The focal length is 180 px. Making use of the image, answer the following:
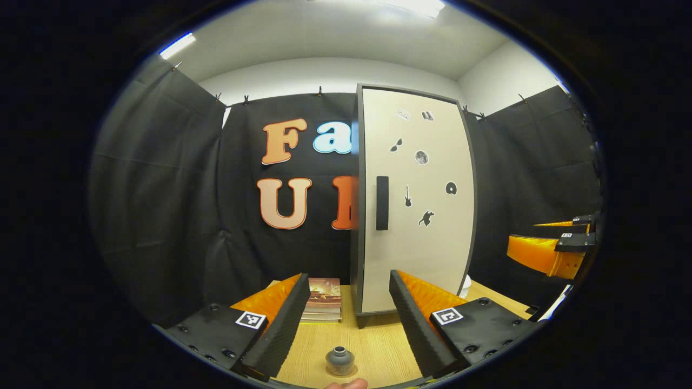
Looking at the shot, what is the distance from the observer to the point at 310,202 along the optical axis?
2.959 feet

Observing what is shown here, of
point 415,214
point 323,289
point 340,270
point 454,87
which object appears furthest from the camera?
point 454,87

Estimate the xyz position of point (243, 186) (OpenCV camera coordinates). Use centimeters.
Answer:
(-60.0, -7.6, 89.6)

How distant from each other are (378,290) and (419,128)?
1.836 ft

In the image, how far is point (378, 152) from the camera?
0.444 m

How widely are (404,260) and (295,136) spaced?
910 millimetres

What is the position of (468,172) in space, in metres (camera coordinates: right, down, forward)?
(0.403, -0.092, 0.452)

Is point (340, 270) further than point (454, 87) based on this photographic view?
No

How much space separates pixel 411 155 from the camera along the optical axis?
0.447 metres

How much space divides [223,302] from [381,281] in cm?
95.6

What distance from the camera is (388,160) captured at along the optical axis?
0.444 metres

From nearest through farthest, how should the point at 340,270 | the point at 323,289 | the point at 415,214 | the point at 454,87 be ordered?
the point at 415,214 → the point at 323,289 → the point at 340,270 → the point at 454,87

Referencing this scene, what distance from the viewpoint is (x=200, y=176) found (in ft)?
2.394

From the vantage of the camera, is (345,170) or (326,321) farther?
(345,170)

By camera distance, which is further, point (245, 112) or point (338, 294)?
point (245, 112)

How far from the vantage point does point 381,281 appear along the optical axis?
43.1 cm

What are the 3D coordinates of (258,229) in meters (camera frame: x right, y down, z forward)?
(-0.496, 0.212, 0.890)

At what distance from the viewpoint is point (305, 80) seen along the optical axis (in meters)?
1.001

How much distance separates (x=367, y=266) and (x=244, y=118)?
120.7cm

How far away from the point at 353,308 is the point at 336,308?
17.9 cm

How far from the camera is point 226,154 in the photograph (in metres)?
0.882

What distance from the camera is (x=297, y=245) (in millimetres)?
882

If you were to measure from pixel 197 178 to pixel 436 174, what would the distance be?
1.124 meters
